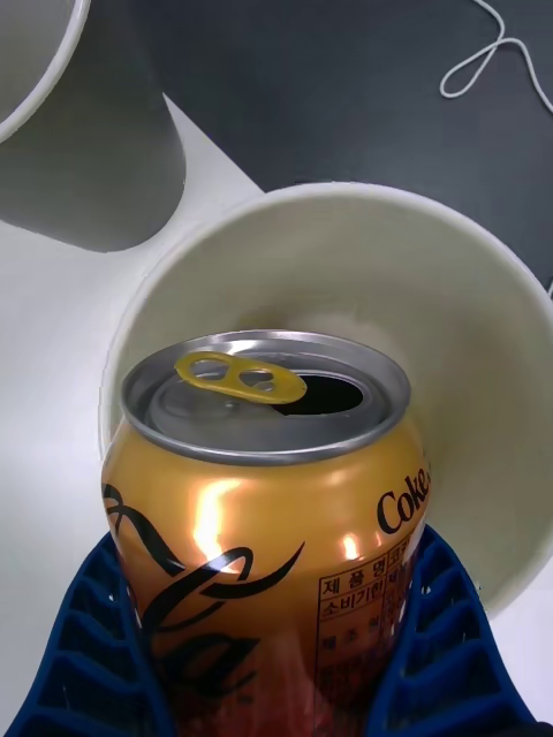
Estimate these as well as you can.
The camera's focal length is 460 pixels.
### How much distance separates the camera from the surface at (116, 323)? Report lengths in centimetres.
The surface at (116, 323) sits about 46.4cm away.

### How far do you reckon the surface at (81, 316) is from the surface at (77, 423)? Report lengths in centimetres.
roughly 11.1cm

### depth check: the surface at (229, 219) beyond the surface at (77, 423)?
No.

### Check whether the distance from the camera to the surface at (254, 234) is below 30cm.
Yes.

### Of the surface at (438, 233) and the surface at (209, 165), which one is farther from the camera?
It would be the surface at (209, 165).

